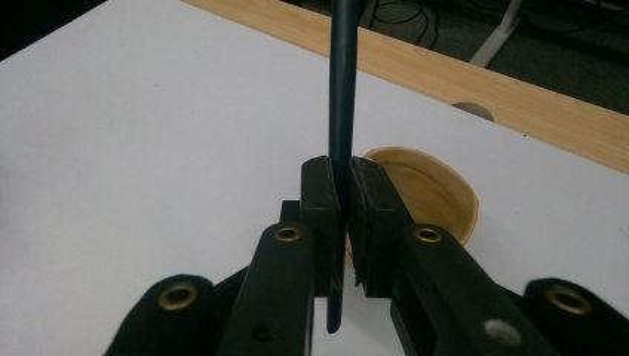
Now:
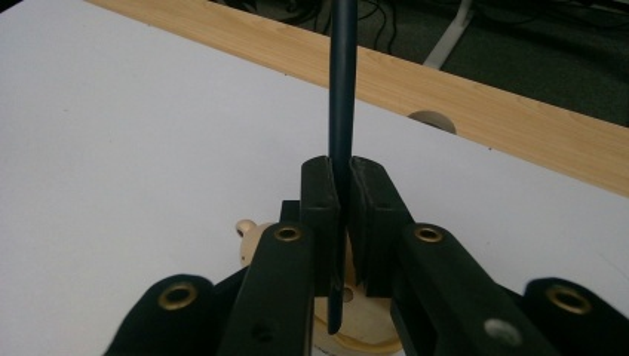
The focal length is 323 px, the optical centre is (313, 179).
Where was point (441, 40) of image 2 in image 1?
[483, 46]
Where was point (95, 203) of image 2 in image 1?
[182, 160]
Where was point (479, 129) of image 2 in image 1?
[516, 121]
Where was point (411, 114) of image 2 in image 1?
[454, 104]
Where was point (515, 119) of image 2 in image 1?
[551, 114]
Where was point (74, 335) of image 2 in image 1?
[170, 257]
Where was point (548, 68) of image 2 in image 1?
[596, 79]
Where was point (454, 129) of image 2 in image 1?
[492, 119]
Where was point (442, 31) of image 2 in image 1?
[485, 37]
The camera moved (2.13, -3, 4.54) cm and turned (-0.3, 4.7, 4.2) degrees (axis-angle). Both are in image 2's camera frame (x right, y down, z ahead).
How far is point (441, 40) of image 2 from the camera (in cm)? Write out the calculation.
Same point in image 1: (483, 46)
Lens distortion: small
Corrected for the turn = (483, 46) rotated by (0.3, -4.7, -4.2) degrees = (441, 38)
Disparity in y = 38 - 40 = -2 px, too small to triangulate
Depth by eye: about 150.8 cm
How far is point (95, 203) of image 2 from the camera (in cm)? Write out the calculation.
Same point in image 1: (182, 160)
Lens distortion: small
Corrected for the turn = (182, 160) rotated by (0.3, -4.7, -4.2) degrees = (149, 169)
Disparity in x = 149 - 95 = 54 px
Pixels from centre = 149 - 313 = -164 px
Depth = (focal length * move right - pixels from centre * move ahead) / disparity = (323 * 2.13 - (-164) * 4.54) / 54 = (687.99 - (-744.56)) / 54 = 1432.55 / 54 = 26.5 cm
